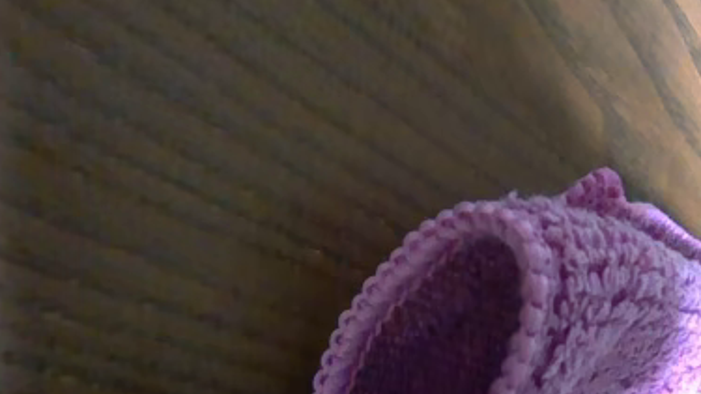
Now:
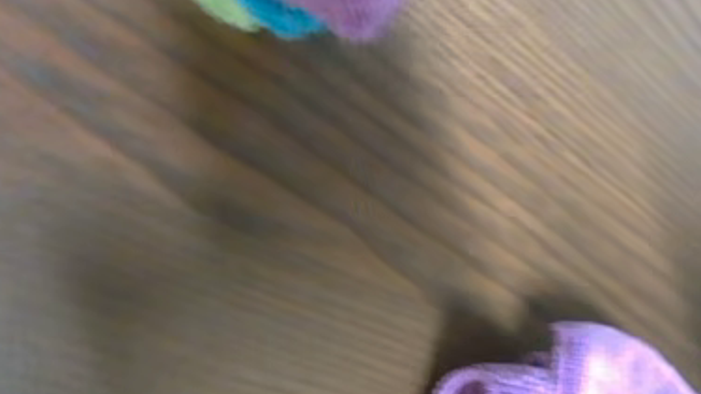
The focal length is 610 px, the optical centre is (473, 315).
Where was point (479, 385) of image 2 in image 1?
moved
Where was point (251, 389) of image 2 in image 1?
out of view
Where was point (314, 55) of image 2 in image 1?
out of view
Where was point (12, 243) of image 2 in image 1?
out of view
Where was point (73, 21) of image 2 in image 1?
out of view
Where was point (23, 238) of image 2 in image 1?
out of view
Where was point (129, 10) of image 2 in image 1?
out of view
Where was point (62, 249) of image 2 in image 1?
out of view
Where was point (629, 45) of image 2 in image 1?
out of view
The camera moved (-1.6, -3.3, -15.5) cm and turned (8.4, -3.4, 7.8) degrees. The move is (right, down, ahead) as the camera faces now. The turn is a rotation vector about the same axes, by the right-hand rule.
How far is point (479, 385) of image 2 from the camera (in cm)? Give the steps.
In image 1: it moved, so can't triangulate
Depth ≈ 19.9 cm
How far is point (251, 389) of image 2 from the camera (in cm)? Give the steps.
In image 1: out of view, so can't triangulate
Depth ≈ 18.5 cm
